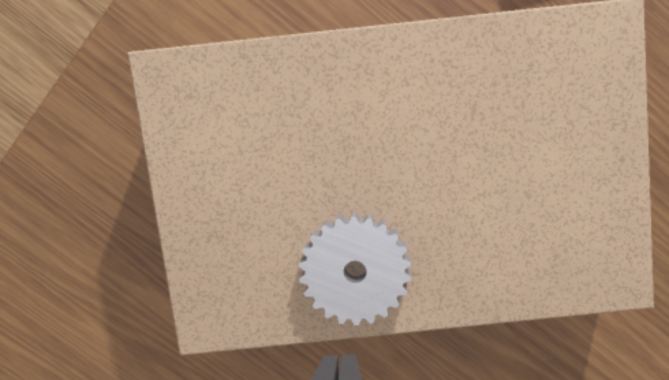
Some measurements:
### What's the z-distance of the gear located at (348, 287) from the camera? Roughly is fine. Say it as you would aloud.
Twenty-five centimetres

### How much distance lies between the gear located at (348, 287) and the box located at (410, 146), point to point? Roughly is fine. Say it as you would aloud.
Six centimetres

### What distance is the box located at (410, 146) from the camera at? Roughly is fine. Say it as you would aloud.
Twenty-four centimetres

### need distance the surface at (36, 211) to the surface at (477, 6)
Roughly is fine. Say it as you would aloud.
Twenty-four centimetres

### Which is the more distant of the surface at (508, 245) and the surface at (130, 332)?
The surface at (130, 332)

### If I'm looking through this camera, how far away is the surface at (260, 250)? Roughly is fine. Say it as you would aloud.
Twenty-six centimetres

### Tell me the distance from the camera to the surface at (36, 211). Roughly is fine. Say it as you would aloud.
Thirty-two centimetres

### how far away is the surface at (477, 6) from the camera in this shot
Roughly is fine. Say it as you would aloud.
Twenty-nine centimetres

